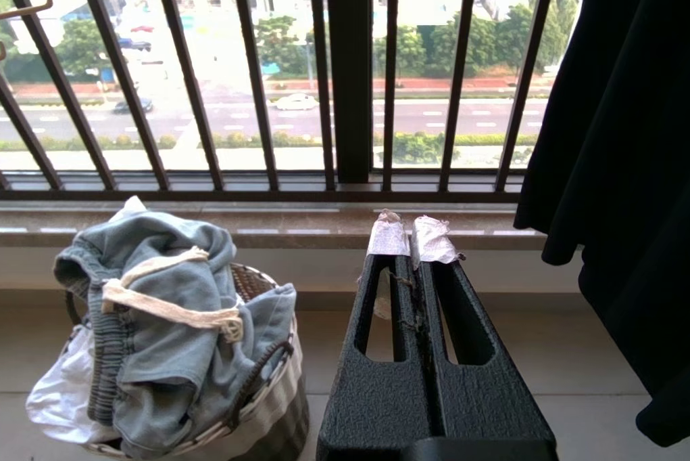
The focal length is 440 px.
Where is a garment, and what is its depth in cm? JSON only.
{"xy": [171, 371], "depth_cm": 56.9}
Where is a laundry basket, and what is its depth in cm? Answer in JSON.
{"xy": [250, 445], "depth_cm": 67.5}
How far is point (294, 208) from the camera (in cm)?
103.6
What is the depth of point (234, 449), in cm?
64.7
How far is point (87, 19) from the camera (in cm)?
78.0
